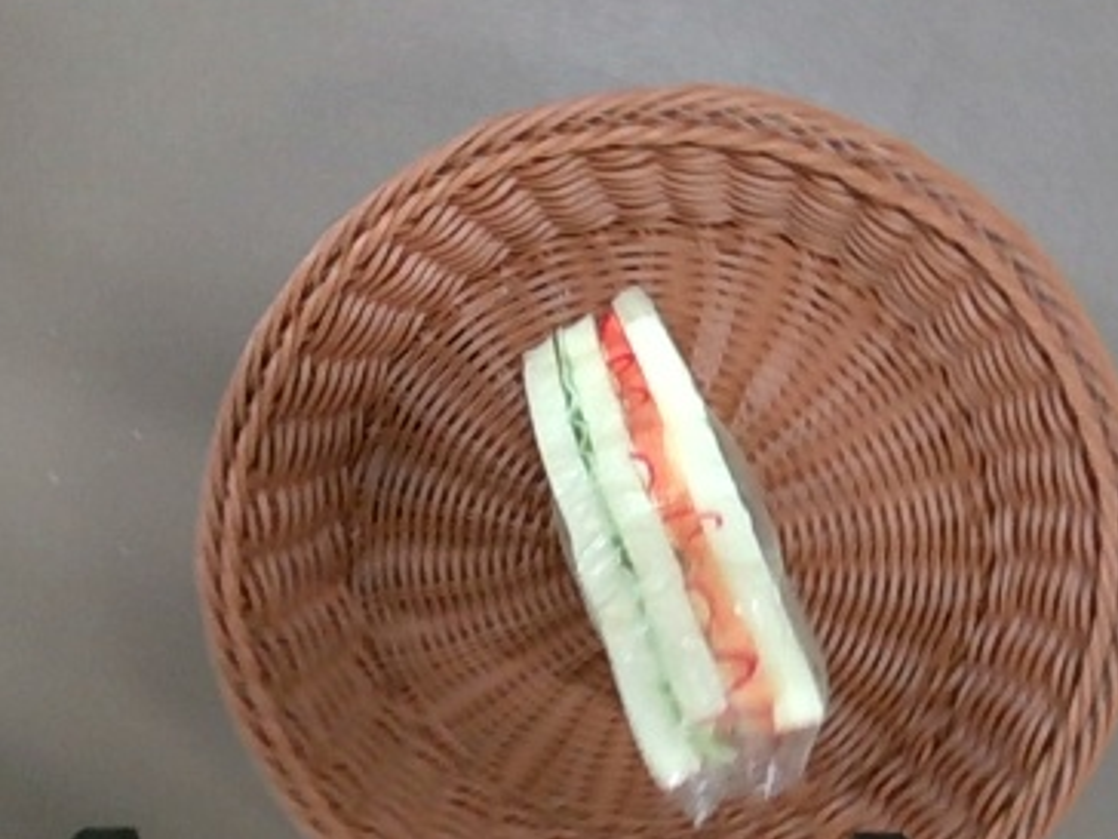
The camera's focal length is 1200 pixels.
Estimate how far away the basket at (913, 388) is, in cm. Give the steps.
Physical span ≈ 28.9 cm
Edges: (256, 755), (1090, 329)
Span in pixels = sqrt((1090 - 256)^2 + (755 - 329)^2) = 936 px
Depth = focal length * physical span / span in pixels = 1200 * 28.9 / 936 = 37.1 cm
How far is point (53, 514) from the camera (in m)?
0.431
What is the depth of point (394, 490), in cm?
41.0
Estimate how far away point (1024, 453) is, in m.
0.378
